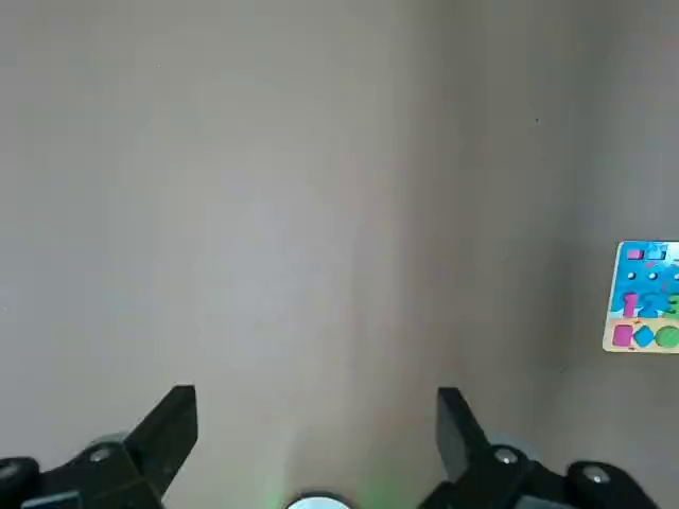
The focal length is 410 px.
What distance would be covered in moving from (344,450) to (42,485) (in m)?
0.66

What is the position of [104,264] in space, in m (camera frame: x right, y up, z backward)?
(-0.368, -0.007, -0.636)

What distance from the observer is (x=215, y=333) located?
65.5 centimetres

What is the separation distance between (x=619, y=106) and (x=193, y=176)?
2.017 ft

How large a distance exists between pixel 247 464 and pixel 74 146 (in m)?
0.58

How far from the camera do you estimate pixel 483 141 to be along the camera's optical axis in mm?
586

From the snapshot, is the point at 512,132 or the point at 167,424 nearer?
the point at 167,424

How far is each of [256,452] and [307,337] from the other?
0.752 feet

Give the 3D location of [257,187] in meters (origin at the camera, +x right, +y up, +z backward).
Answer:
(-0.124, 0.108, -0.606)

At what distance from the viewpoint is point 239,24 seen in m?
0.56

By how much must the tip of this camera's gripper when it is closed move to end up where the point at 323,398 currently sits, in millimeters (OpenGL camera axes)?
(-22, -176, -519)

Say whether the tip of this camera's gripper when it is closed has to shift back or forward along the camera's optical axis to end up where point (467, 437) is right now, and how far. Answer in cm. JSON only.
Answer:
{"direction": "back", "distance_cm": 4.9}

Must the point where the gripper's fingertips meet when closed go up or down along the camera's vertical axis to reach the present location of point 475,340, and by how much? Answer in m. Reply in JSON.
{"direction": "down", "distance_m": 0.077}

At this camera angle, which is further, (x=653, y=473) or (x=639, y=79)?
(x=653, y=473)

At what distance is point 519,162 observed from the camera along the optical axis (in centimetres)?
59.1

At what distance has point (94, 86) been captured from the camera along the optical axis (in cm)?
58.2

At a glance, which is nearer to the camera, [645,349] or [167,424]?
[167,424]

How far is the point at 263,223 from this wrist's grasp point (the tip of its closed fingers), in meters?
0.48

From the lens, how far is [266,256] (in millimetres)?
628

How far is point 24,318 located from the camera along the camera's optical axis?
659 millimetres

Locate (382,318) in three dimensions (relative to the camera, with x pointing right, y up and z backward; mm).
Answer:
(64, -91, -644)

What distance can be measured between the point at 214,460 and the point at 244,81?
61.7cm

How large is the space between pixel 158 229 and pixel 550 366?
0.65m

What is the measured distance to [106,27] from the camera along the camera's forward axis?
565 mm

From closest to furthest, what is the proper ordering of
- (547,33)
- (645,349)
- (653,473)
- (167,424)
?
(167,424) → (547,33) → (645,349) → (653,473)

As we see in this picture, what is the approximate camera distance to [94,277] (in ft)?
2.10

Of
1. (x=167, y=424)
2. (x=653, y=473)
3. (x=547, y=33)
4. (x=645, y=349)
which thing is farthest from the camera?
(x=653, y=473)
